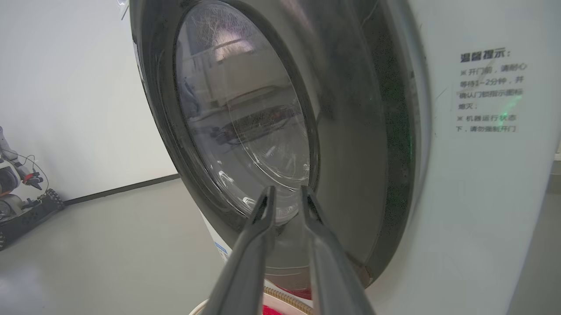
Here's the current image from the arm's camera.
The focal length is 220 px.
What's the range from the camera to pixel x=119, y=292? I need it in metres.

about 0.771 m

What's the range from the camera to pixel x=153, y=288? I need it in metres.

about 0.763 m

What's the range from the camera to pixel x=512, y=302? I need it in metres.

about 0.180 m

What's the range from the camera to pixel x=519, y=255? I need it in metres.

about 0.163 m

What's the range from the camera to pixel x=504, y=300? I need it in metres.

about 0.184 m

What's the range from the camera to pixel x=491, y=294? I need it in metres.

about 0.187 m

